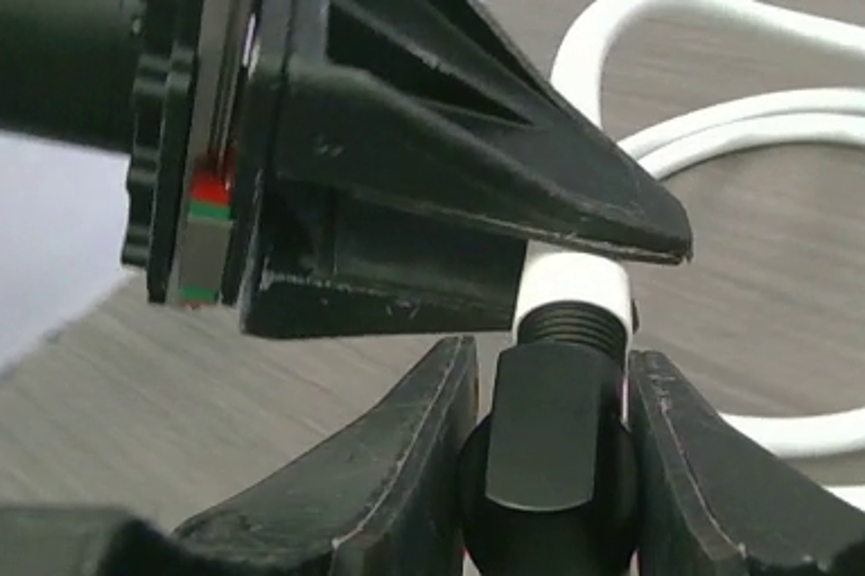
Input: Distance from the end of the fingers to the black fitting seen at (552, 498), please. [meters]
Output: 0.039
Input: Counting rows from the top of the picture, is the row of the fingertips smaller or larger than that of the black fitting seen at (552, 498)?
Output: smaller
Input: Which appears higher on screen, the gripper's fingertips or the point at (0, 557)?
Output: the gripper's fingertips
